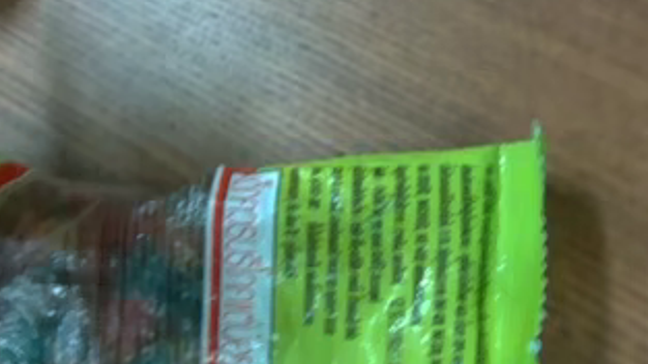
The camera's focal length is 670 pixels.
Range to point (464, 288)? 5.3 in
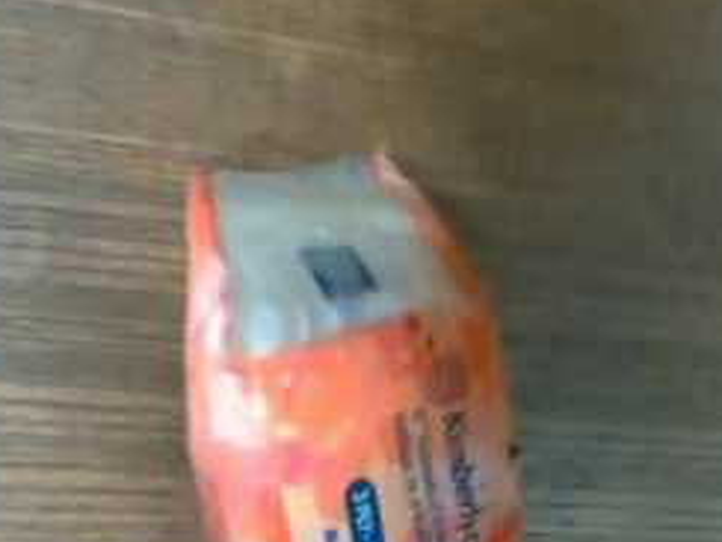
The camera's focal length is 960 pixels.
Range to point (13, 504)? 5.3 in
